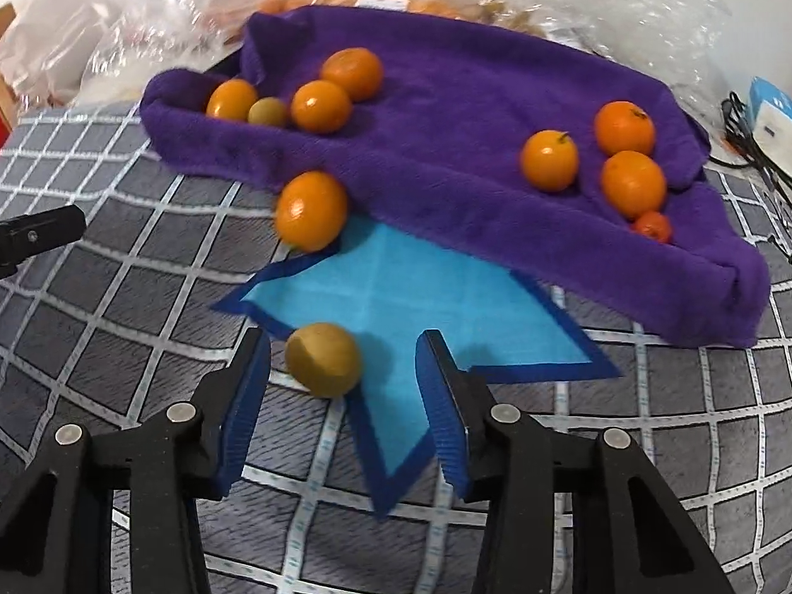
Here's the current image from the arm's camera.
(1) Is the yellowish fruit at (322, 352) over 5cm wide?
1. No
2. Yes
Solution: 1.
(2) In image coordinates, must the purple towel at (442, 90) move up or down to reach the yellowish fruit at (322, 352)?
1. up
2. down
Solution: 2.
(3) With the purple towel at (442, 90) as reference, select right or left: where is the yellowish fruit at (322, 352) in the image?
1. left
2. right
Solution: 1.
